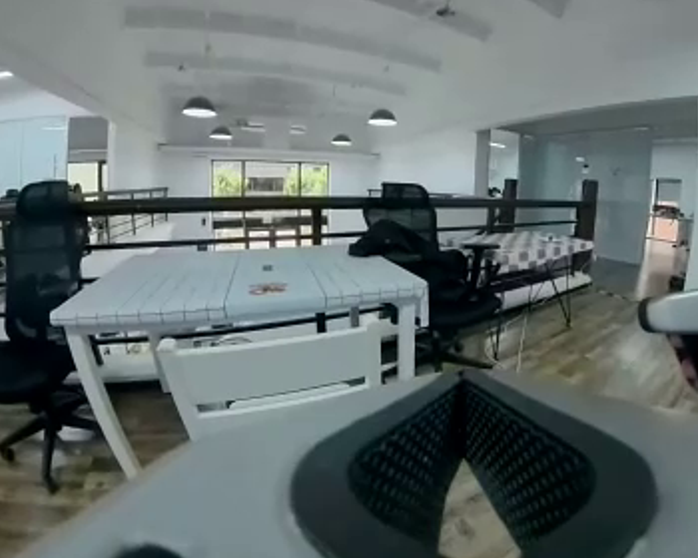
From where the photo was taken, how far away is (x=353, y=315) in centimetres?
188.7

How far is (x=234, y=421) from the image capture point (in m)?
0.547

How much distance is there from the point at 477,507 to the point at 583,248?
1837mm

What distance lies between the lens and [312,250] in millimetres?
1650

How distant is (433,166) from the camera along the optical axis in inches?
205.24

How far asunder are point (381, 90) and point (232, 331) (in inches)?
223.67

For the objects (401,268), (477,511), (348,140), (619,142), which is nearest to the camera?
(477,511)

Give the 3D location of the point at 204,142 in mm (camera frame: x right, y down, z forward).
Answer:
(-3190, -2719, 6088)

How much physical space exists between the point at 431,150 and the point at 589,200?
10.772 ft

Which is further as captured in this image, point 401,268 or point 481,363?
point 481,363

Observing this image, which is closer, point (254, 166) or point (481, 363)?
point (481, 363)

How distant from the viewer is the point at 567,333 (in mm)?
1944

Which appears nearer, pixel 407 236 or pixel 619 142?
pixel 407 236

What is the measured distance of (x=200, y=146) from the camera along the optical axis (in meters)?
6.098

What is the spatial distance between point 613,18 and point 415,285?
3892 millimetres

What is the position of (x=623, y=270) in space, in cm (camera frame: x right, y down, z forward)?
(383.1, 0.9, 313.9)

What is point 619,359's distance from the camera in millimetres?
1490

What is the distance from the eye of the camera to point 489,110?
383.4 centimetres

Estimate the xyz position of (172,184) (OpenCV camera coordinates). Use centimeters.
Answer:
(-372.4, -179.0, 604.6)

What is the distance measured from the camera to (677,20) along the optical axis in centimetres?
105.8

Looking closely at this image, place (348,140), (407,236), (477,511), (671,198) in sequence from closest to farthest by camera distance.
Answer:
(477,511) → (407,236) → (671,198) → (348,140)

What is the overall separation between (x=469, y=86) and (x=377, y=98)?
2394mm

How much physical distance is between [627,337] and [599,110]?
261.5 cm
